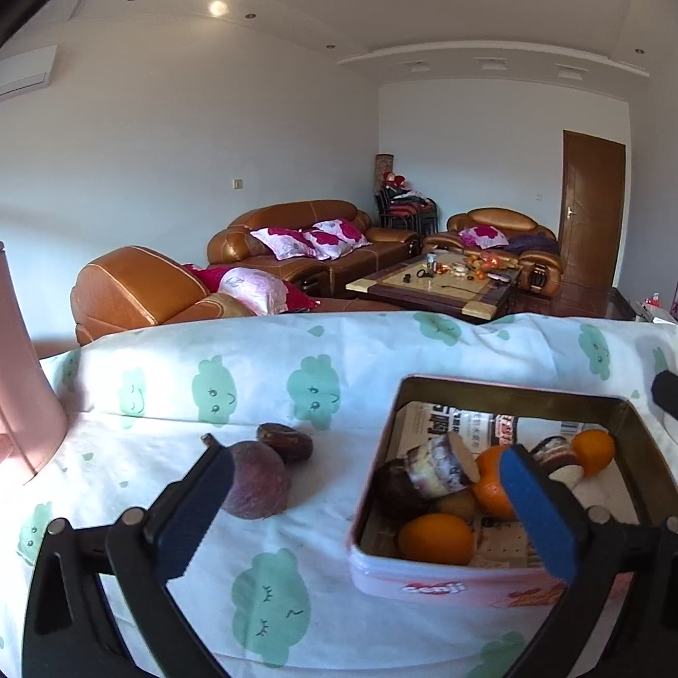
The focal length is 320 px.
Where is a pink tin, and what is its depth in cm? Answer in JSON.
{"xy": [479, 582], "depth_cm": 10.6}
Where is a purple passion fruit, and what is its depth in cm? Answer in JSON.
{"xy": [257, 485], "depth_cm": 16.0}
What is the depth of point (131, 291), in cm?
87.4
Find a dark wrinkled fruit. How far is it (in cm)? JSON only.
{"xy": [286, 442], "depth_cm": 20.4}
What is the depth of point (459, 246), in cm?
320.1
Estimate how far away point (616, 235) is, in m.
3.01
